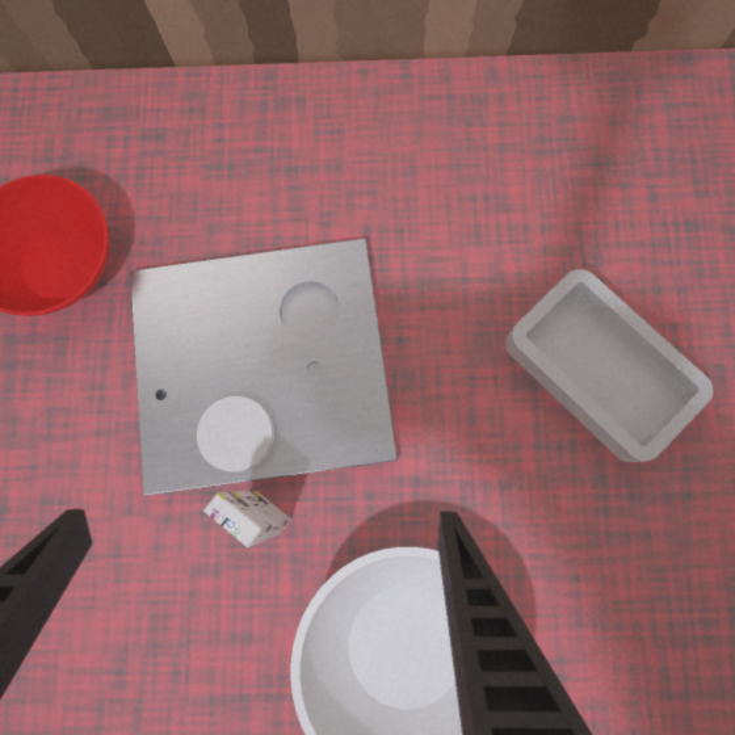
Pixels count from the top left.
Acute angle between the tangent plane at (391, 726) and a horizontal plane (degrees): 55
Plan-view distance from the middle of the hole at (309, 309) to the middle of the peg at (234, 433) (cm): 9
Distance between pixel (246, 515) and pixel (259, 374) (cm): 11
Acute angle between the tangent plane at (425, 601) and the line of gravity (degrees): 90
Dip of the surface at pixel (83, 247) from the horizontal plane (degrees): 0
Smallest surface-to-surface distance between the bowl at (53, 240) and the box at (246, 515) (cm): 16
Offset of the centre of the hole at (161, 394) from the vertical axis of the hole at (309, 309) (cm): 11
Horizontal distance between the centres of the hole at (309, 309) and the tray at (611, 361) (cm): 19
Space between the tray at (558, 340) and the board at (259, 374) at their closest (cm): 8
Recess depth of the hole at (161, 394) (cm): 1
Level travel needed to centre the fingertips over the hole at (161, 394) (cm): 13
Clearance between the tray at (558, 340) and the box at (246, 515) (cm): 17
